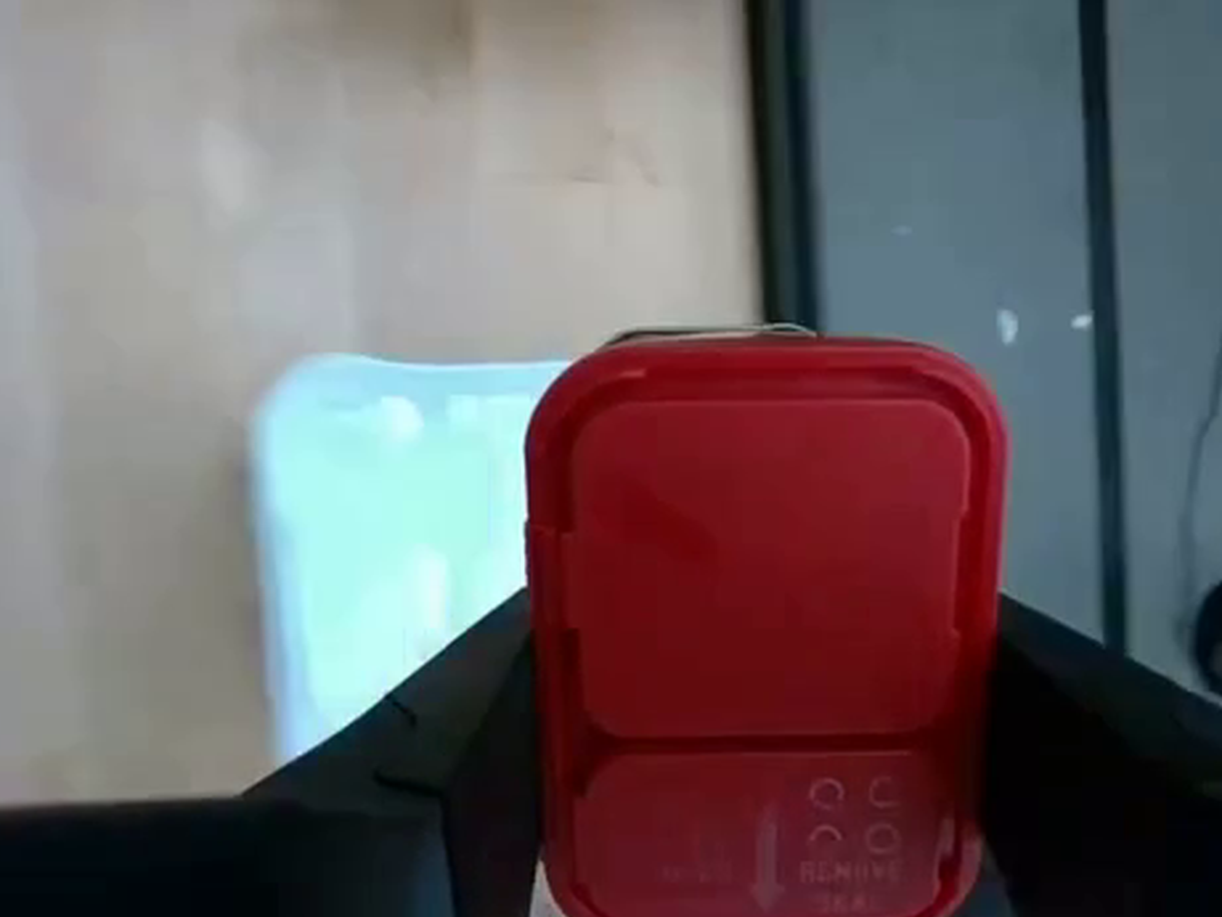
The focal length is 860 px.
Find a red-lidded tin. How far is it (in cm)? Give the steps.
Position in the image: (767, 470)
Edge pixels: (536, 638), (992, 638)
Apparent size = 992 - 536 = 456 px
Actual size ≈ 4.5 cm
Depth = focal length * actual size / apparent size = 860 * 4.5 / 456 = 8.5 cm
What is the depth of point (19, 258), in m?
0.26
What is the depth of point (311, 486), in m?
0.29
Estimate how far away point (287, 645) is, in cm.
29.4
